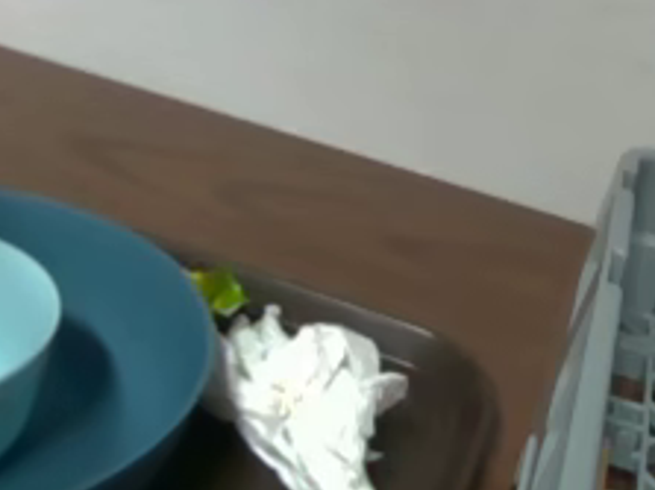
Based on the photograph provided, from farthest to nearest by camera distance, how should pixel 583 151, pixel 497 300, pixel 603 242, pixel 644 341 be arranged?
1. pixel 583 151
2. pixel 497 300
3. pixel 644 341
4. pixel 603 242

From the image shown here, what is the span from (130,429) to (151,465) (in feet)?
0.180

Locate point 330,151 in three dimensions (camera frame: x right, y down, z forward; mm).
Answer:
(5, -62, 646)

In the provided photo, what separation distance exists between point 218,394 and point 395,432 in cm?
7.2

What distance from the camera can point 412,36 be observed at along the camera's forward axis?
0.604 metres

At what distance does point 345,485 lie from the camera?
13.04 inches

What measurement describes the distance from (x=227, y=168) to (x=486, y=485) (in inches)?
11.40

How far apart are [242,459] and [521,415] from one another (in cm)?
13.0

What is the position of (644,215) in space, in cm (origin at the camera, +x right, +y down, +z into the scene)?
(15.5, -1.5, 45.2)

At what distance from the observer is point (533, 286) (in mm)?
523

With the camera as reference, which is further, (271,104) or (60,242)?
(271,104)

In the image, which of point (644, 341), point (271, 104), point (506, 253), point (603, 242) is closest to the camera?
point (603, 242)

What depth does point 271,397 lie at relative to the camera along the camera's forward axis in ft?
1.177

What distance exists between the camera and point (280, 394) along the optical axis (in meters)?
0.360

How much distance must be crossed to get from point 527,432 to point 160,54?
393 millimetres

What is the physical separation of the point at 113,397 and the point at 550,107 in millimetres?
344

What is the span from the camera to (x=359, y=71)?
62.5 cm

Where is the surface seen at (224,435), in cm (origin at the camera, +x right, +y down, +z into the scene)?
(-3.8, 7.3, 36.8)

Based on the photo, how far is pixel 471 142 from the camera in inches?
24.26

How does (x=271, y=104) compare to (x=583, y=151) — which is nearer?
(x=583, y=151)

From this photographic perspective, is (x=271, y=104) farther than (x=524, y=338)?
Yes

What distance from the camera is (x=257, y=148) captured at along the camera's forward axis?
62.5cm

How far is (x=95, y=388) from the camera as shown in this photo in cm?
37.2
